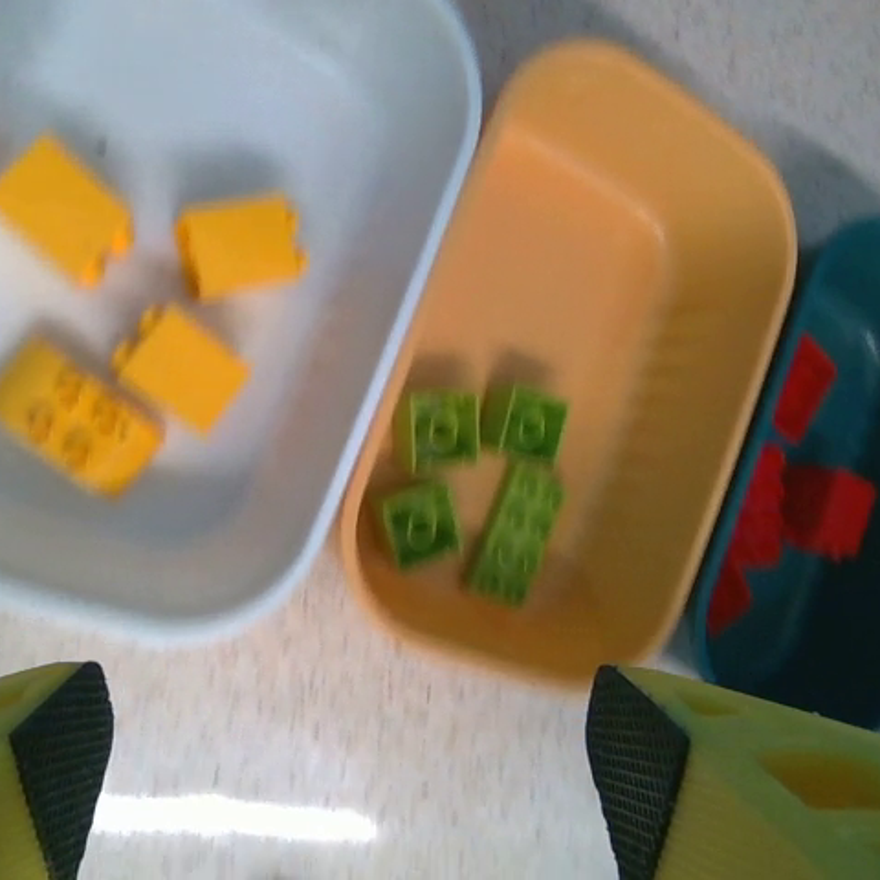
Question: The yellow brick at column 186, row 371 is where the yellow lego at column 48, row 197 has to end up. Which way does it move, left or right?
Answer: right

Question: Which vertical image direction should the gripper follow to keep its distance from the yellow lego at column 48, row 197?
Answer: down

Question: For moving the yellow lego at column 48, row 197 to the yellow brick at column 186, row 371, state the direction in the image: up or down.
Answer: down

